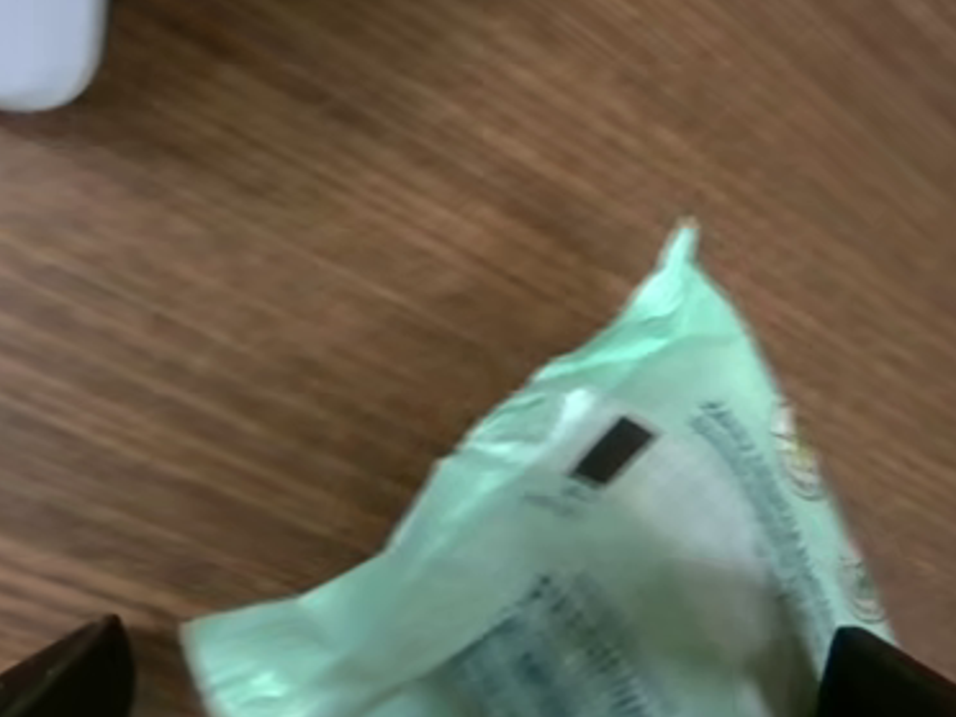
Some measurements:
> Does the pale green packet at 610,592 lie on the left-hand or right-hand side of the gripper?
Going by the photo, right.
